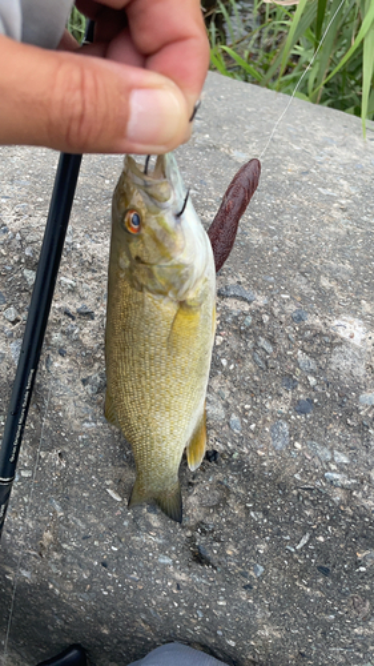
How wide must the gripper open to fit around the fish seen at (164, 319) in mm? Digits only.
49

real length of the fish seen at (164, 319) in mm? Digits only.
160

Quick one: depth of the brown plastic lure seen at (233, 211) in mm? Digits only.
426

